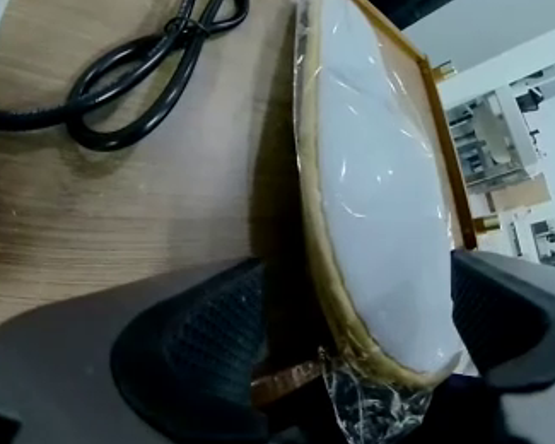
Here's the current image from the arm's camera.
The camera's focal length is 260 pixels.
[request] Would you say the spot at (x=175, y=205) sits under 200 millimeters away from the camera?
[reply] Yes
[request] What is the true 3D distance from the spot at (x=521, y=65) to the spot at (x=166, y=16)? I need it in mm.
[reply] ~816 millimeters
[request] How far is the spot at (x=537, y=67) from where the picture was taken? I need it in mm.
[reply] ~389 millimeters
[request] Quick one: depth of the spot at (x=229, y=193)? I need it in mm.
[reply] ~124 millimeters
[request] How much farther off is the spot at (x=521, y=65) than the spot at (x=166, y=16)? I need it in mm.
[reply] ~289 millimeters
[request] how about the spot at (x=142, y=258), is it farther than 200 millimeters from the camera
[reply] No
